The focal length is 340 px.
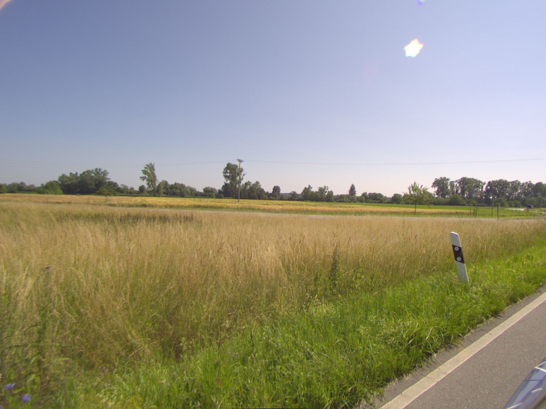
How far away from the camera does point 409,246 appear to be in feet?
25.3

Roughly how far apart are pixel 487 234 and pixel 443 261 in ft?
11.4

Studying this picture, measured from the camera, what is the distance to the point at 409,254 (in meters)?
7.73

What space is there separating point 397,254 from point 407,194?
39.4 m

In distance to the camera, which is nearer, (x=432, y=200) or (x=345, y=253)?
(x=345, y=253)

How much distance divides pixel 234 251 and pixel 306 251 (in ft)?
4.73

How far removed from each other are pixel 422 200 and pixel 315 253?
130ft

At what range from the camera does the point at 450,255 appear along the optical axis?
8.81m

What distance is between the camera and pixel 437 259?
7.73 meters

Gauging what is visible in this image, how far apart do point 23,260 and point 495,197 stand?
206ft

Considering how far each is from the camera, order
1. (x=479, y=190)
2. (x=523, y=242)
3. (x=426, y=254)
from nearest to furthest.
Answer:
(x=426, y=254), (x=523, y=242), (x=479, y=190)

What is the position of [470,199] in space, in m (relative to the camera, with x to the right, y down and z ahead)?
(27.42, -0.62, 46.81)

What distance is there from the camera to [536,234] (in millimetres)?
14770

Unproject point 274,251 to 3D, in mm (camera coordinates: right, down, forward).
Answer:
(47, 949, 7089)

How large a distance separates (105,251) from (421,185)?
150ft

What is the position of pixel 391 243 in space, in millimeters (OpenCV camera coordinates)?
(2515, 789, 7176)

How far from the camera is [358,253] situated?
7.08m

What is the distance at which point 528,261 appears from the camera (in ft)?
25.1

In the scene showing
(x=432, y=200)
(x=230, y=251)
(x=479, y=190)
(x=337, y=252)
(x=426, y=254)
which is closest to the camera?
(x=230, y=251)

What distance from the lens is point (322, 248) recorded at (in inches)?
290

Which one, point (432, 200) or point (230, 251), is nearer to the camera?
point (230, 251)

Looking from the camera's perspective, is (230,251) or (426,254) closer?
(230,251)

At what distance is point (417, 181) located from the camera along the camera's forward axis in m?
43.3
